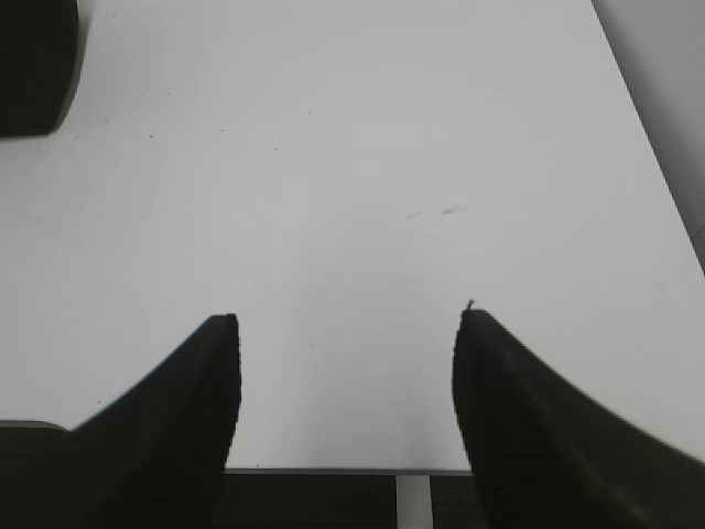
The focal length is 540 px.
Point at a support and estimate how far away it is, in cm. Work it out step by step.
Location: (413, 501)
Edge pixels: (397, 502), (431, 501)
Size in the image = √((431 - 397)² + (502 - 501)²) = 34 px
Real size ≈ 1.9 cm
Depth = focal length · real size / size in the image = 540 · 1.9 / 34 = 30.2 cm
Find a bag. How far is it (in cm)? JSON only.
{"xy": [33, 65], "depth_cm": 39.1}
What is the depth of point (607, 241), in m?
0.387
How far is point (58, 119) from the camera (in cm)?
42.1
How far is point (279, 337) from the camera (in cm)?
33.7
